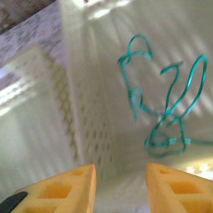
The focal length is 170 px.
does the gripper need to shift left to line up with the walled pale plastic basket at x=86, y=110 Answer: yep
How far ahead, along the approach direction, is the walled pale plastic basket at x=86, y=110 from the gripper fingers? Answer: 0.110 meters
